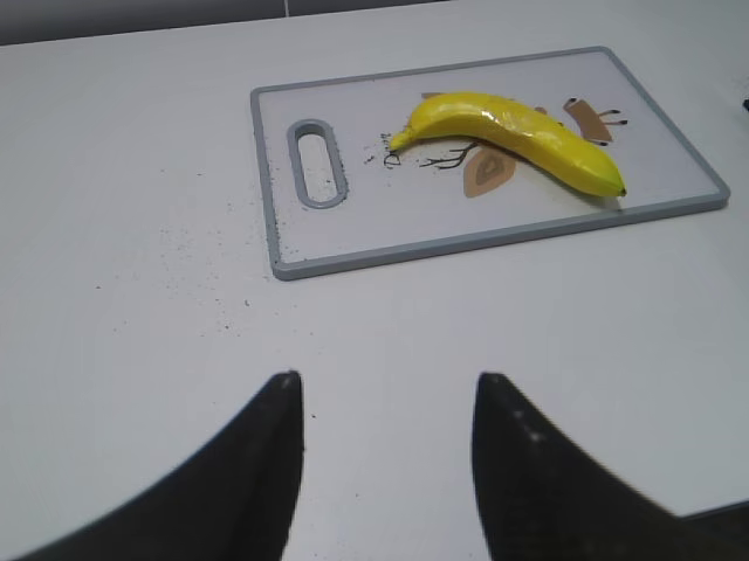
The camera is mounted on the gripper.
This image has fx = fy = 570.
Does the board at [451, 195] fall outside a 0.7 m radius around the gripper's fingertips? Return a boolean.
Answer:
false
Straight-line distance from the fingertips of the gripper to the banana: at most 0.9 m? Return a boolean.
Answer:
true
